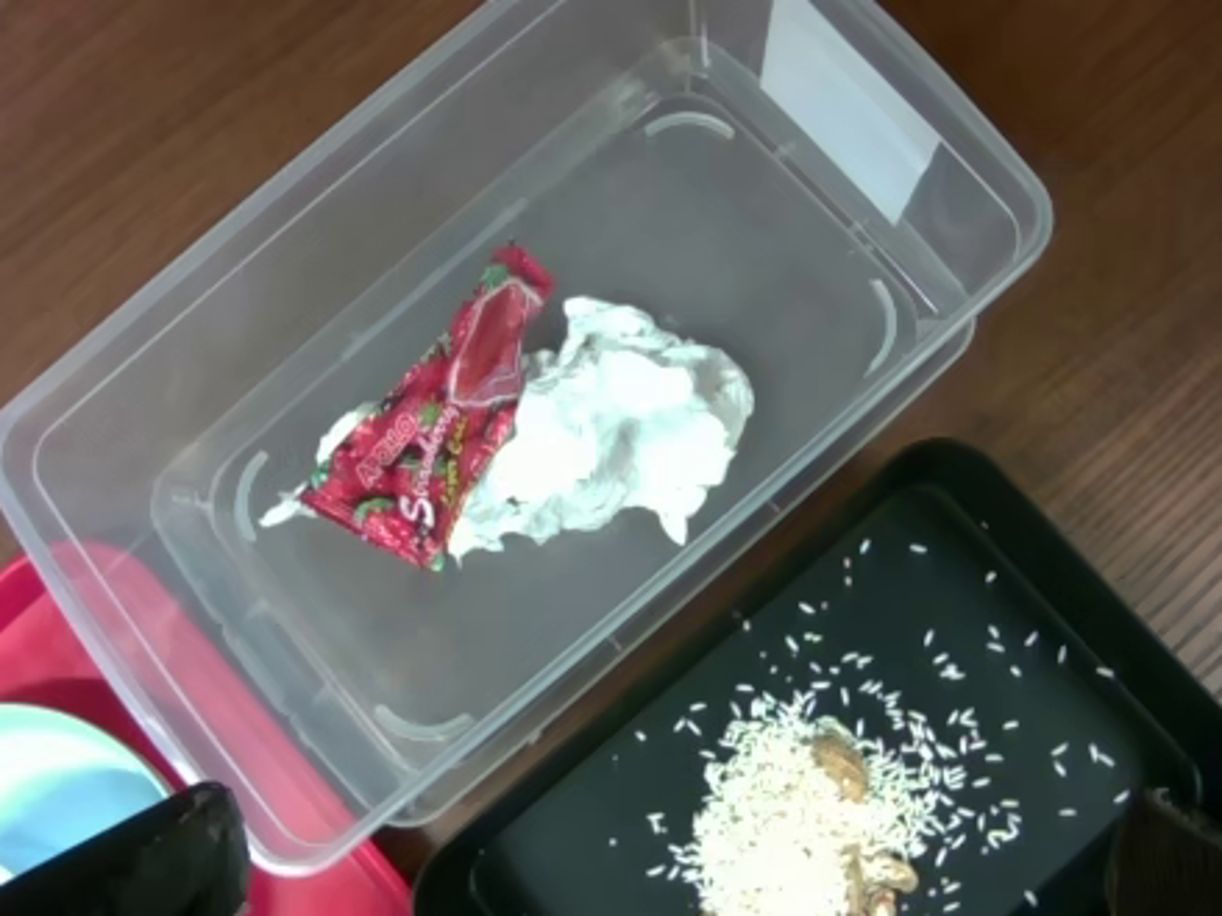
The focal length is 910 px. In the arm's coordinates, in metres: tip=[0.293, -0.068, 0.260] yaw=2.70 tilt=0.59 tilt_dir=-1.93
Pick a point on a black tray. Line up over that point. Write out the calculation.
Black tray: at (538, 900)
Spot straight below the gripper: (717, 695)
Error right in the image ~ -0.070 m
Error up in the image ~ -0.079 m
Image right, in the arm's axes = (cos(yaw), sin(yaw)) = (cos(2.70), sin(2.70)) = (-0.904, 0.427)
Image up, in the arm's axes = (-sin(yaw), cos(yaw)) = (-0.427, -0.904)
Move = error right * image right + error up * image up = -0.070 * (-0.904, 0.427) + (-0.079) * (-0.427, -0.904) = (0.097, 0.042) m
Goal = tip + move = (0.293, -0.068) + (0.097, 0.042) = (0.390, -0.026) m
Length of the move = sqrt(0.097**2 + 0.042**2) = 0.106 m
Lined up before the move (within 0.02 m)? 0.106 >= 0.02, so no
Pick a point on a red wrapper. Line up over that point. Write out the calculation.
Red wrapper: at (391, 485)
Spot straight below the gripper: (717, 695)
Error right in the image ~ -0.119 m
Error up in the image ~ 0.076 m
Image right, in the arm's axes = (cos(yaw), sin(yaw)) = (cos(2.70), sin(2.70)) = (-0.904, 0.427)
Image up, in the arm's axes = (-sin(yaw), cos(yaw)) = (-0.427, -0.904)
Move = error right * image right + error up * image up = -0.119 * (-0.904, 0.427) + 0.076 * (-0.427, -0.904) = (0.075, -0.120) m
Goal = tip + move = (0.293, -0.068) + (0.075, -0.120) = (0.368, -0.188) m
Length of the move = sqrt(0.075**2 + (-0.120)**2) = 0.142 m
Lined up before the move (within 0.02 m)? 0.142 >= 0.02, so no
